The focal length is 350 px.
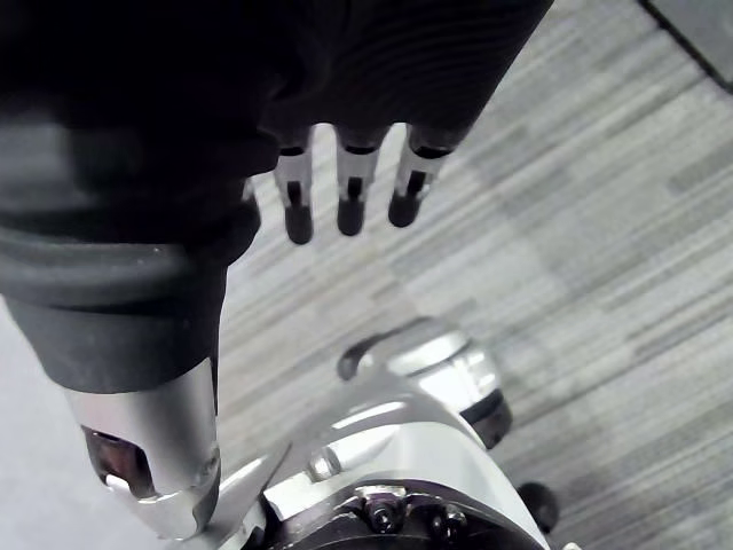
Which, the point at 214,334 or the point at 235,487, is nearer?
the point at 214,334

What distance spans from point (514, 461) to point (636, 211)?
417mm

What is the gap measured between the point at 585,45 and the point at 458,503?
0.720 m

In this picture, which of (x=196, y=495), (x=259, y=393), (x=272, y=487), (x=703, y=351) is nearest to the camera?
(x=196, y=495)

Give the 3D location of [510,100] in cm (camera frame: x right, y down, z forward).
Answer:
(26.0, -31.4, 57.8)

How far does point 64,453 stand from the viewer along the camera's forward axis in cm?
50.4

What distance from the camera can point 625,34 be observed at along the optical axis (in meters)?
0.547

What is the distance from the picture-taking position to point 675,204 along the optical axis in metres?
0.500

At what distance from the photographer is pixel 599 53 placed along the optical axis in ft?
1.817

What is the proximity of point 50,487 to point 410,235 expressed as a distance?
0.645 m

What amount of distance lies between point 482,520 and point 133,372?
163 millimetres

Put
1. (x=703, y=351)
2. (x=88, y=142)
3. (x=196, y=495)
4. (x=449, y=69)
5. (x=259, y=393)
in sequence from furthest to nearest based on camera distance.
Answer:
1. (x=259, y=393)
2. (x=703, y=351)
3. (x=196, y=495)
4. (x=449, y=69)
5. (x=88, y=142)

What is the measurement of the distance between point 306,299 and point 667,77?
2.231ft

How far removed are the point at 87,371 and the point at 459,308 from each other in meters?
0.535

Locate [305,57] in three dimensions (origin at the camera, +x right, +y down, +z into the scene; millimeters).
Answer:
(-7, -29, 44)

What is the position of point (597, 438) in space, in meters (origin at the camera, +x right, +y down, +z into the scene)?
(0.345, 0.217, 0.487)

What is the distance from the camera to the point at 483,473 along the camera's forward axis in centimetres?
18.4

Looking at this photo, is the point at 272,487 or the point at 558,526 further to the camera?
the point at 558,526

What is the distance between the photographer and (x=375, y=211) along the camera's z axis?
2.005ft

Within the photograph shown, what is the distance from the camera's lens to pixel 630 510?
0.469 m

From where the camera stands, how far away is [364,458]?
0.186 m

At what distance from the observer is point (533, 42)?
1.907ft
